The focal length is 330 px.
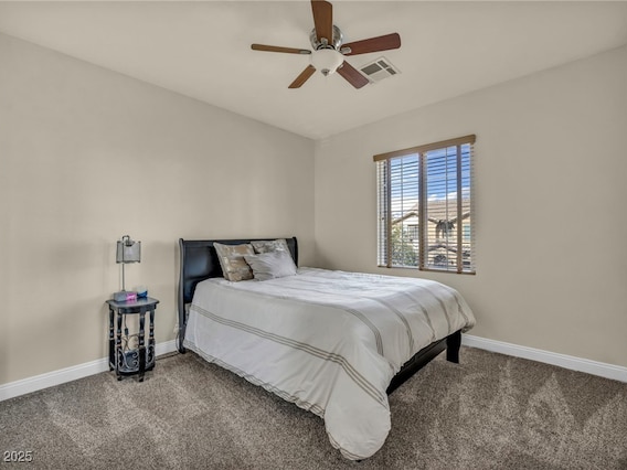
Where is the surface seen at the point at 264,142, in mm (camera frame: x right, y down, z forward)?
(-643, -1219, 4429)

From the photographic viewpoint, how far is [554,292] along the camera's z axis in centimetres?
300

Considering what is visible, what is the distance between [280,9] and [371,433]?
2.68 metres

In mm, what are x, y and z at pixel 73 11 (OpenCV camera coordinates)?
(-1669, -1557, 2374)

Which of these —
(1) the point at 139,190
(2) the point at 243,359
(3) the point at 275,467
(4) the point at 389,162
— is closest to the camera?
(3) the point at 275,467

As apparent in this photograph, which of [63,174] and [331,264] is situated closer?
[63,174]

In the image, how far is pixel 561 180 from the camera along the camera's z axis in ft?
9.72

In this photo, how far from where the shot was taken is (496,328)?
11.0ft

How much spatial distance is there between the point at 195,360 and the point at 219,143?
7.78 feet

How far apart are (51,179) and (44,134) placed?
36 cm

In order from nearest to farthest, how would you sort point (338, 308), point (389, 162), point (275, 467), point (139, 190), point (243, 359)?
point (275, 467)
point (338, 308)
point (243, 359)
point (139, 190)
point (389, 162)

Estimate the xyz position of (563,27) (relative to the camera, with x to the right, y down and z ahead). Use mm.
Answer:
(1880, -1562, 2443)

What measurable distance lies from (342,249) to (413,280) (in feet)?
5.67

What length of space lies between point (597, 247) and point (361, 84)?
2460 millimetres

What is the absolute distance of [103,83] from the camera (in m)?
3.07

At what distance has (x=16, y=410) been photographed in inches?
92.5

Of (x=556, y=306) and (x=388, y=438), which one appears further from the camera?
(x=556, y=306)

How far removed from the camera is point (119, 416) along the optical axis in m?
2.26

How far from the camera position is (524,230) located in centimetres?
317

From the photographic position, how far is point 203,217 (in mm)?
3763

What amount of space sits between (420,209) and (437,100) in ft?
4.04

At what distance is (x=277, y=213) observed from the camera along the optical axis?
4584 mm

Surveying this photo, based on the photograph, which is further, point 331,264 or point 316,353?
point 331,264
